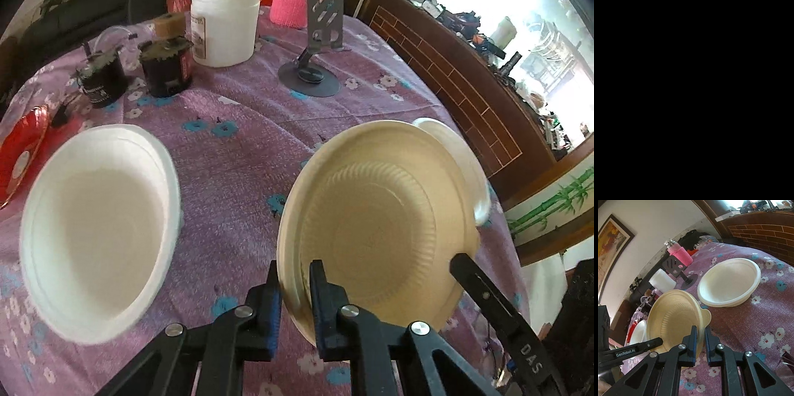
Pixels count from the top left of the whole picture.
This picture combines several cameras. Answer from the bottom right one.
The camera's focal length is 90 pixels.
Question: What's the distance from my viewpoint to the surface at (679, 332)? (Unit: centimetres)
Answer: 17.2 centimetres.

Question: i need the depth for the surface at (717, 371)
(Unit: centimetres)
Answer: 11.0 centimetres.

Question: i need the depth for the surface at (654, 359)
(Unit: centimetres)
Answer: 5.9 centimetres.

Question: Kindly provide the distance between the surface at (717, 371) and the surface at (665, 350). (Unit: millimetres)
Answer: 118 millimetres.

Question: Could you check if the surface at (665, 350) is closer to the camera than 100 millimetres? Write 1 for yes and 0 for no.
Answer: 0

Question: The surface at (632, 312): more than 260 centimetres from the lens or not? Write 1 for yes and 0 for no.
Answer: 0

